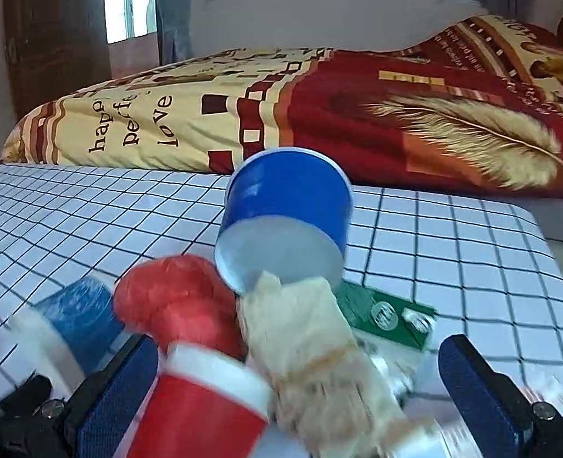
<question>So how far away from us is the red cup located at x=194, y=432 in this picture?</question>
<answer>12.9 cm</answer>
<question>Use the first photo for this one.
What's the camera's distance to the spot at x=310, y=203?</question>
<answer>16.6 cm</answer>
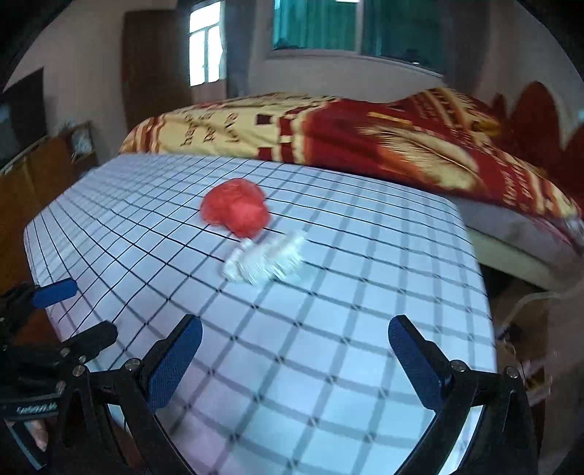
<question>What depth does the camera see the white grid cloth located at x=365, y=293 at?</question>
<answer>22.4 cm</answer>
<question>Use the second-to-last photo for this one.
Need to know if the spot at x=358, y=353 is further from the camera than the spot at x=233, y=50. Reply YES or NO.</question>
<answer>NO</answer>
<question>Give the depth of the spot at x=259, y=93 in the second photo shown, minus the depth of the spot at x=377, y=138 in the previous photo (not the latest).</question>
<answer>127.7 cm</answer>
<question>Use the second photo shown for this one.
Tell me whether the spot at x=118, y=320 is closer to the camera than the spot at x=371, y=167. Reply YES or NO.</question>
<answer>YES</answer>
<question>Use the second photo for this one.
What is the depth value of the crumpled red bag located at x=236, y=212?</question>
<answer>27.3 cm</answer>
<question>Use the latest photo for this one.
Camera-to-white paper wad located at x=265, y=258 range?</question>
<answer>21.2 cm</answer>
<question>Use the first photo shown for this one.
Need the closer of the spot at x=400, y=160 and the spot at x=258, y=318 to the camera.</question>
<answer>the spot at x=258, y=318</answer>
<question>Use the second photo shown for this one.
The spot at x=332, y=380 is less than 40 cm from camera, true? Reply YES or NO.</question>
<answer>YES</answer>
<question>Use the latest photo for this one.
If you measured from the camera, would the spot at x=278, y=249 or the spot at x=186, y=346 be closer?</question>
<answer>the spot at x=186, y=346</answer>
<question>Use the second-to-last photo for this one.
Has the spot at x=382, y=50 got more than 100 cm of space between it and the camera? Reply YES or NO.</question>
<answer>YES</answer>
